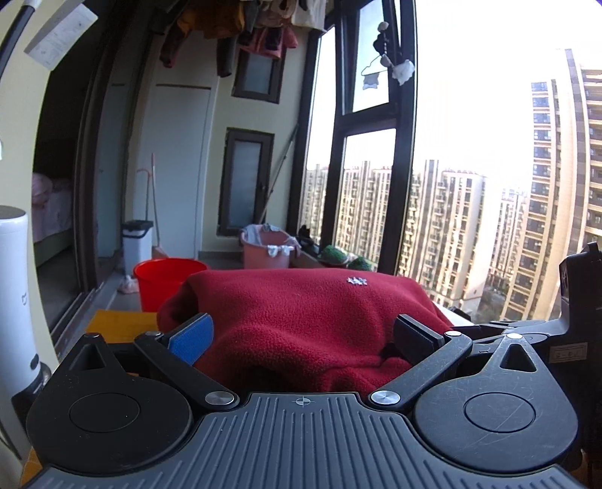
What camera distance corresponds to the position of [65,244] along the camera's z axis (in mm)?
1822

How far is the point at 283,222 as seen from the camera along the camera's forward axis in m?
2.612

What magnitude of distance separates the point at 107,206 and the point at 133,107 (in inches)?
34.32

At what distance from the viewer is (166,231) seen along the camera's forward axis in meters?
2.201

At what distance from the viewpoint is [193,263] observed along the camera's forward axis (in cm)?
121.7

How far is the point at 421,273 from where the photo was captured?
1273mm

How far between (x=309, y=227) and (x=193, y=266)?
4.254 feet

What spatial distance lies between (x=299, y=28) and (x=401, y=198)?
2.187m

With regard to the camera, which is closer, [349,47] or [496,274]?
[496,274]

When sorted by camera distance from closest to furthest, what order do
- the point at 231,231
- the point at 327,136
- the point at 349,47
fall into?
the point at 349,47, the point at 327,136, the point at 231,231

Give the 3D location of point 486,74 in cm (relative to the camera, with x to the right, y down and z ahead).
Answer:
(79.5, -74.0, 83.5)

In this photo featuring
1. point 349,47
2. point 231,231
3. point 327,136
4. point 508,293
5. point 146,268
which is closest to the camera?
point 508,293

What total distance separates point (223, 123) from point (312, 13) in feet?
4.365

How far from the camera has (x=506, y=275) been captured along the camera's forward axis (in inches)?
34.03

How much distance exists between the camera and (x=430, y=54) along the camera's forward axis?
1092 mm

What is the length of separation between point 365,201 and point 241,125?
1356 mm

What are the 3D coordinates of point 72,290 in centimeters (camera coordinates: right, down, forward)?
(-136.0, 26.6, 122.0)

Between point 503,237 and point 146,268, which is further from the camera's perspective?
point 146,268

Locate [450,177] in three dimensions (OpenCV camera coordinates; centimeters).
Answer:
(67.2, -30.9, 110.9)

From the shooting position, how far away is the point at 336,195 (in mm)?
1943

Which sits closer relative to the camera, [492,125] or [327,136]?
[492,125]

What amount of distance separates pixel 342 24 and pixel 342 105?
0.686 metres

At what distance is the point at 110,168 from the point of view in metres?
1.838
